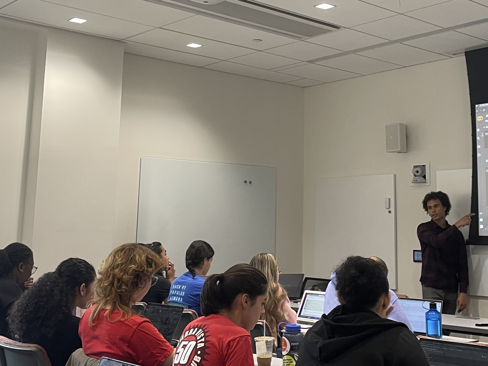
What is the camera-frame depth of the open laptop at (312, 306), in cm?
491.4
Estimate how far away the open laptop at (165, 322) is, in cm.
378.9
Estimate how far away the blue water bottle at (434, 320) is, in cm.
384.4
